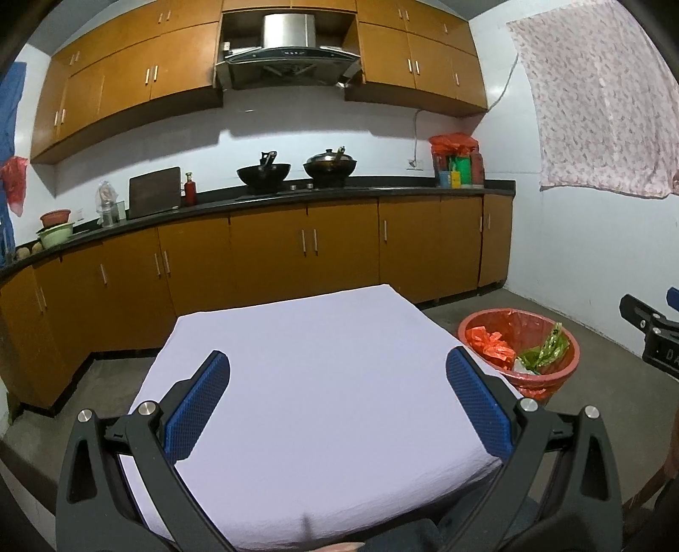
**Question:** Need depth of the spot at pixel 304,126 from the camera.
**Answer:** 64 inches

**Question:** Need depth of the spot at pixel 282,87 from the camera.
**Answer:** 58 inches

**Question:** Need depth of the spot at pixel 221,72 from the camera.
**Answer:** 43 inches

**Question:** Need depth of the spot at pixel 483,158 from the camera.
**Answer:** 71 inches

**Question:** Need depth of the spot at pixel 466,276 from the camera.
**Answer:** 65 inches

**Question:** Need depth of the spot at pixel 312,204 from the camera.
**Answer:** 49 inches

